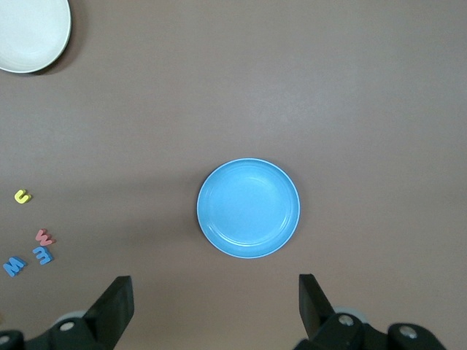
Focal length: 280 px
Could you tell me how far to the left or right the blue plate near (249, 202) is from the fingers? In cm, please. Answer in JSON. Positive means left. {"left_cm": -4.2}
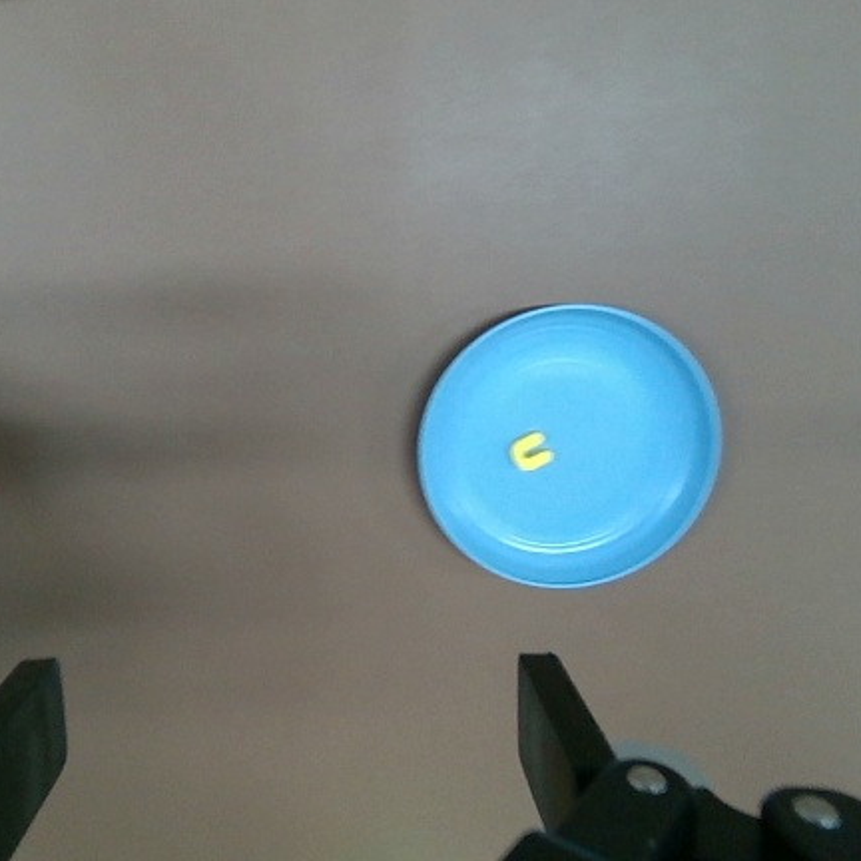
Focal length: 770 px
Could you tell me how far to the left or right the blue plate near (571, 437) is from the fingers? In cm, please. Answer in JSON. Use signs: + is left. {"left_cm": -17.0}
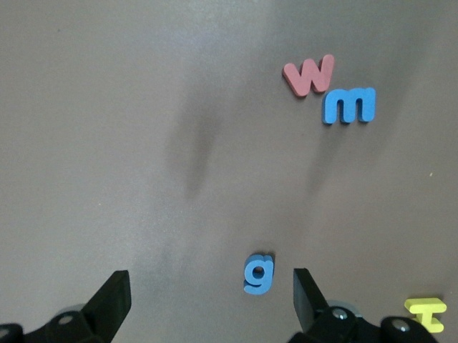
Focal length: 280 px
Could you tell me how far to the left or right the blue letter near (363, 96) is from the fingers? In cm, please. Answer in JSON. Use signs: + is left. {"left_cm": -10.7}
